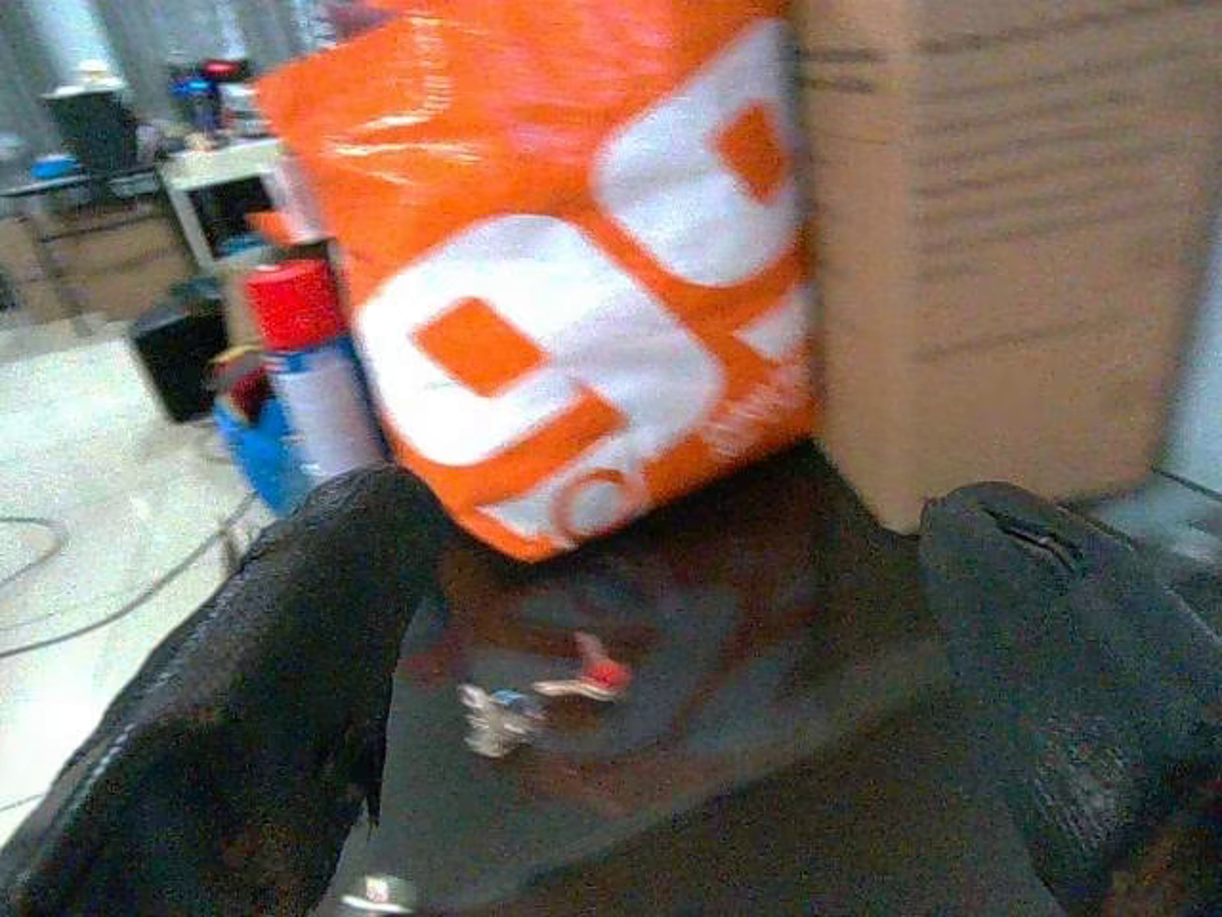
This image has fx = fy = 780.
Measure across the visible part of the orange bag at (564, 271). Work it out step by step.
Real size ≈ 27.3 cm
Opposite edges: (350, 287), (800, 255)
Size in the image = √((800 − 350)² + (287 − 255)²) = 451 px
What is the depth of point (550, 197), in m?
0.419
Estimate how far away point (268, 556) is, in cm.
7.4
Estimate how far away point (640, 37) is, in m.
0.396
